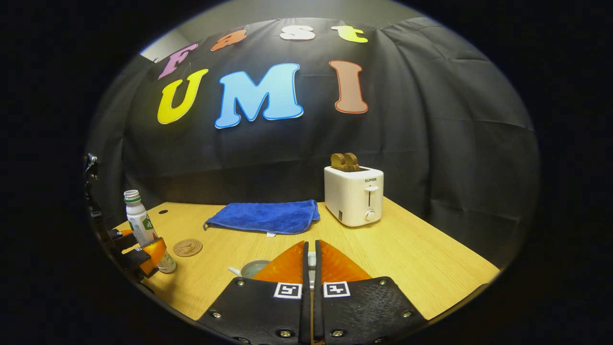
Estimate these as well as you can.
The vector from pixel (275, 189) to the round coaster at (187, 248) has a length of 17.0 in.
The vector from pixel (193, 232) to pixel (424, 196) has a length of 34.2 in.
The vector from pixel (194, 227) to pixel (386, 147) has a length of 33.7 in.
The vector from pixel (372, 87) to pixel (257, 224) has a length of 31.9 in.
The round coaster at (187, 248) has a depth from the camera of 10.2 in.
